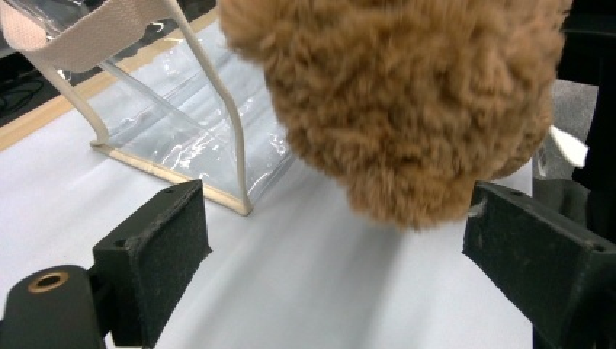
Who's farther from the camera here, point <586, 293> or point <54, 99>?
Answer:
point <54, 99>
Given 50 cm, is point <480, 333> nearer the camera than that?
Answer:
yep
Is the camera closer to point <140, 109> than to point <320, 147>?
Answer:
nope
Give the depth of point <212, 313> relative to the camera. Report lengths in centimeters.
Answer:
21.4 cm
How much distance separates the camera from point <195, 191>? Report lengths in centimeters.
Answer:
8.9 cm
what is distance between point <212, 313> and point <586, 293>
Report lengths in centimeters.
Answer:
20.8 cm
